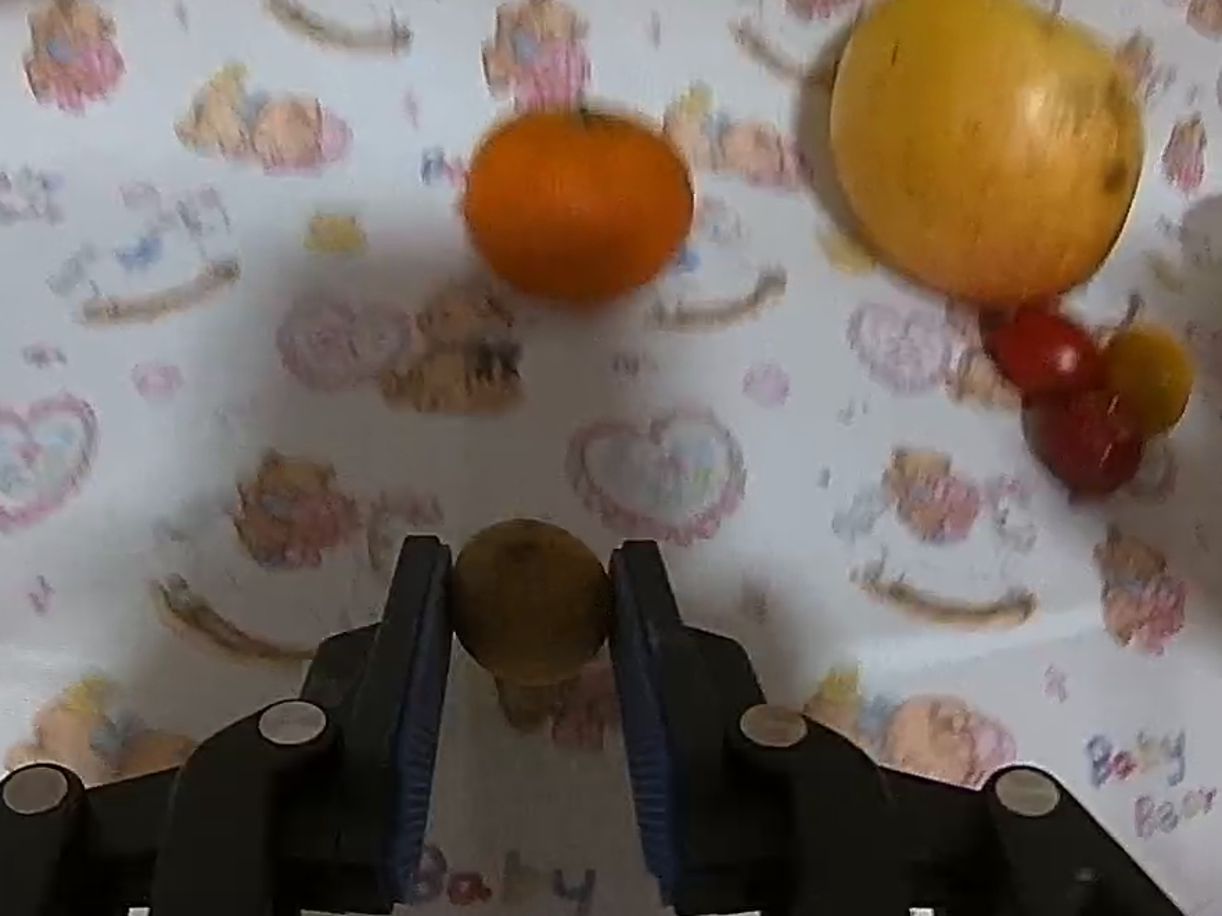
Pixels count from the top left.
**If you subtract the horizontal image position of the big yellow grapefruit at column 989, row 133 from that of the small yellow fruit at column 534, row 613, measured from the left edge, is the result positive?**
No.

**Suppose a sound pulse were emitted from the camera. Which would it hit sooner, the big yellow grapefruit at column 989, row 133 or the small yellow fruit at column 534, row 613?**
The small yellow fruit.

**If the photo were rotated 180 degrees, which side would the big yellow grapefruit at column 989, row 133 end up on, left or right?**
Left.

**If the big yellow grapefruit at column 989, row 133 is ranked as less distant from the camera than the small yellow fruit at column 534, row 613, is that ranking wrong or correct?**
Wrong.

